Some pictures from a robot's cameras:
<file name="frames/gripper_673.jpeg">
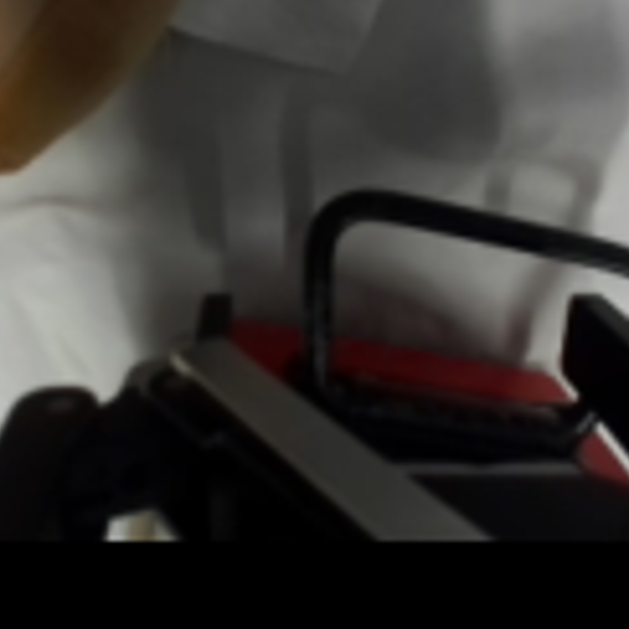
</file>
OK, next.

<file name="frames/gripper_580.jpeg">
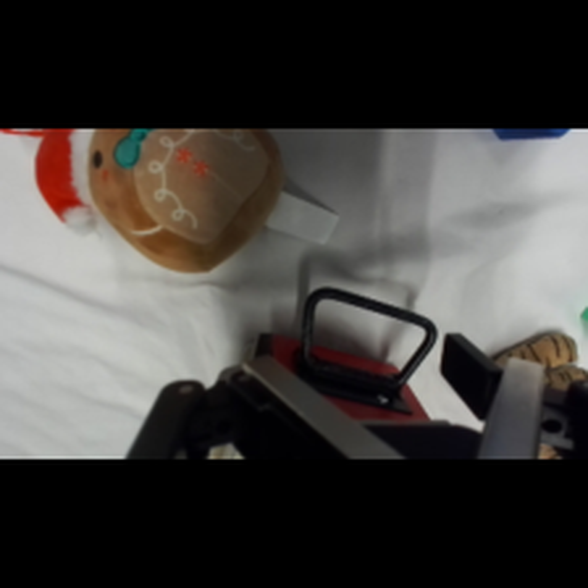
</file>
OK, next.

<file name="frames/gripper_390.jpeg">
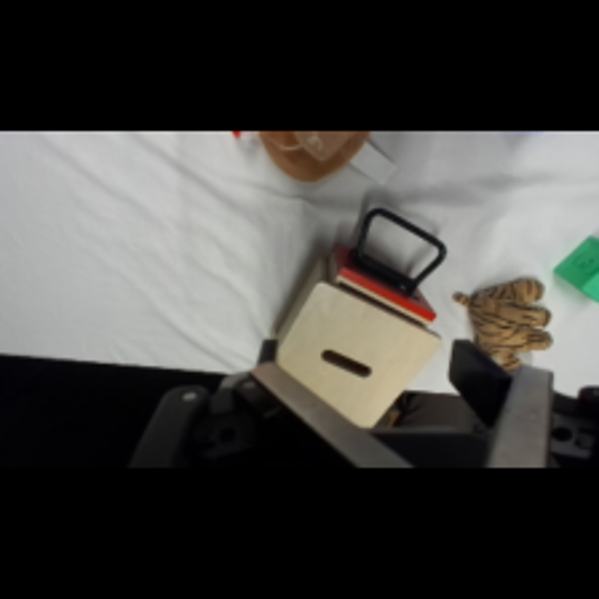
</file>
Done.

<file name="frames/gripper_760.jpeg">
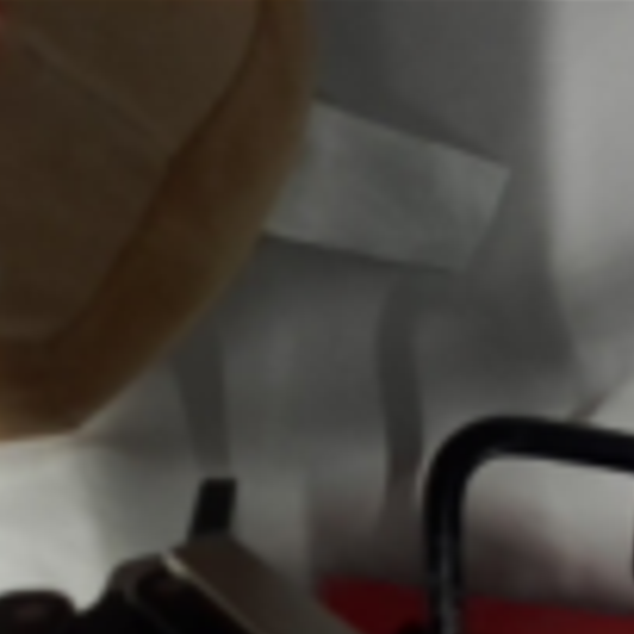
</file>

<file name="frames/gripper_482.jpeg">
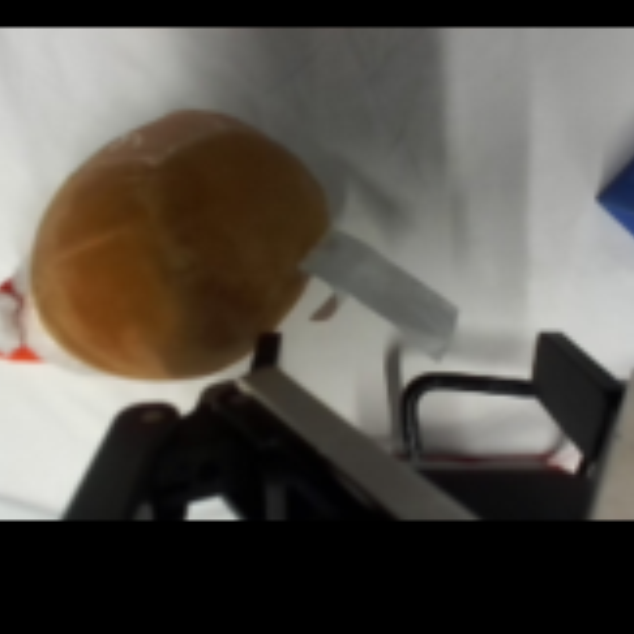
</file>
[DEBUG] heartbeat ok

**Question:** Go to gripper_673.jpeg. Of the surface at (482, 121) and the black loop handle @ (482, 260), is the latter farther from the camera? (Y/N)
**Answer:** Y

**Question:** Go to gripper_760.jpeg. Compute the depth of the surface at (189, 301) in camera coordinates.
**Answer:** approx. 11.7 cm

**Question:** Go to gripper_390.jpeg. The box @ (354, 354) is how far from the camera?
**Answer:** approx. 36.7 cm

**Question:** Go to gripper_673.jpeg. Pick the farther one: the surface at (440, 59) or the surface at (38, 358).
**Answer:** the surface at (38, 358)

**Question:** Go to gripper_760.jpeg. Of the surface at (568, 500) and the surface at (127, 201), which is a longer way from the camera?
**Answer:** the surface at (568, 500)

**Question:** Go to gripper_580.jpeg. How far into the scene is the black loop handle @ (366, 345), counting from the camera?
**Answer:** approx. 29.3 cm

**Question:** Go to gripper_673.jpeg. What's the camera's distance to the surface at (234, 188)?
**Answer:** approx. 19.2 cm

